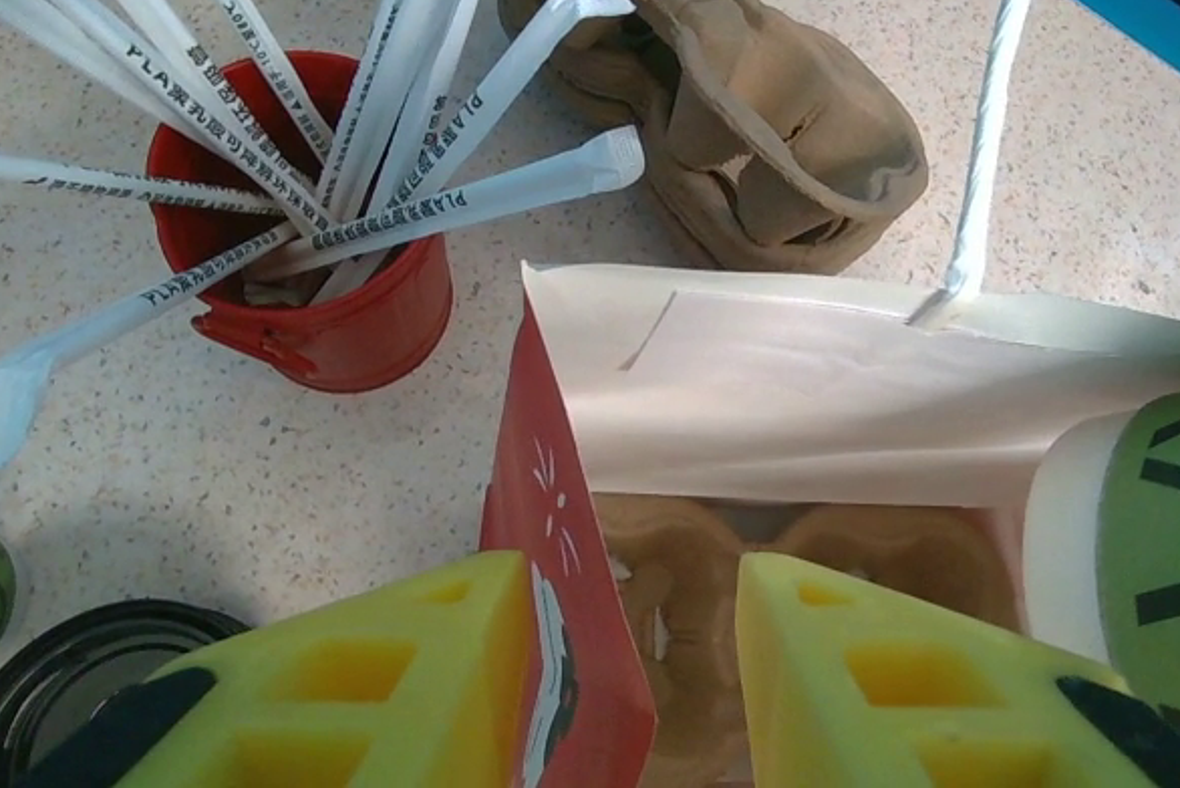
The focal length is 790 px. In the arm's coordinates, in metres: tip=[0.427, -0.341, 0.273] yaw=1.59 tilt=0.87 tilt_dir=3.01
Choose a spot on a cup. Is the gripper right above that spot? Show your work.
Cup: pixel (355, 343)
Going straight down, the gripper lands at: (632, 591)
Offset right in the image ≈ -0.069 m
Offset up in the image ≈ 0.088 m
Image right, in the arm's axes = (cos(yaw), sin(yaw)) = (cos(1.59), sin(1.59)) = (-0.019, 1.000)
Image up, in the arm's axes = (-sin(yaw), cos(yaw)) = (-1.000, -0.019)
Move = offset right · image right + offset up · image up = -0.069 · (-0.019, 1.000) + 0.088 · (-1.000, -0.019) = (-0.087, -0.071) m
Goal = tip + move = (0.427, -0.341) + (-0.087, -0.071) = (0.340, -0.412) m
Distance to move = √((-0.087)² + (-0.071)²) = 0.112 m
Lined up (within 0.02 m)? 0.112 ≥ 0.02, so no
